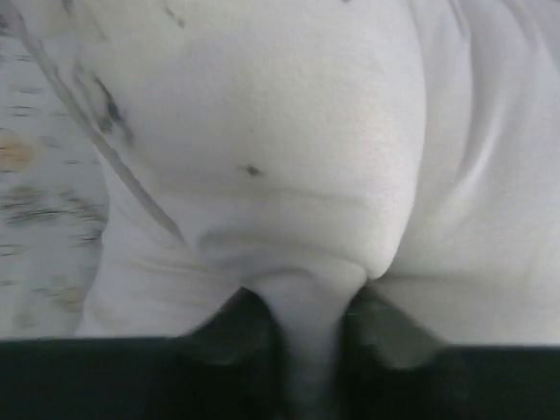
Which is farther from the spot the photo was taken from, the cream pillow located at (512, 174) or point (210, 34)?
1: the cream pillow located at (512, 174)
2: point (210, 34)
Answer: 1
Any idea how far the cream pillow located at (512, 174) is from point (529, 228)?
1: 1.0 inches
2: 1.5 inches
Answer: 1
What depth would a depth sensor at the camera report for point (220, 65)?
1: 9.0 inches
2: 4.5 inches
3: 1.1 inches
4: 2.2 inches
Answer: 2
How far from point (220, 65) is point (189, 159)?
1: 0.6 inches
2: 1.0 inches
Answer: 2
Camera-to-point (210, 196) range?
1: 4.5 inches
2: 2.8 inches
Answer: 1
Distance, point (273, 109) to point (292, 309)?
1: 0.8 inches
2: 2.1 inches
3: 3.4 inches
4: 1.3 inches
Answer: 2
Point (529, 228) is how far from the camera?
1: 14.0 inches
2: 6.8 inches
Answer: 2
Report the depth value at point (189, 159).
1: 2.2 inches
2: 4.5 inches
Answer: 2
